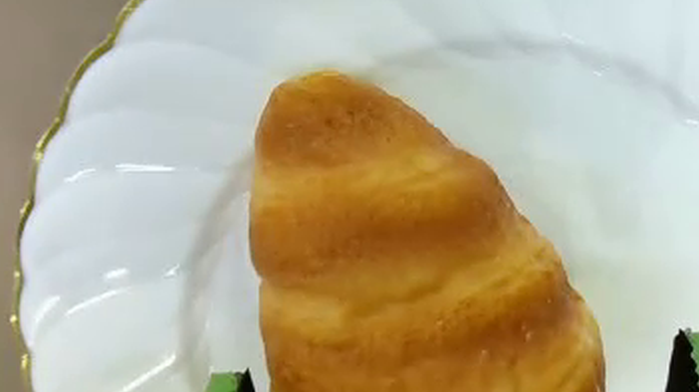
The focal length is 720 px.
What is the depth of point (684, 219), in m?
0.161
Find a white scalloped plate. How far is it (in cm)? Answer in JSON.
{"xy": [666, 100], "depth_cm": 15.1}
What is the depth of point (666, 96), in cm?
15.1
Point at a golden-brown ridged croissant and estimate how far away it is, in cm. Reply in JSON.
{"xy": [431, 337], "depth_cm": 12.4}
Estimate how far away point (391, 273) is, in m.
0.123
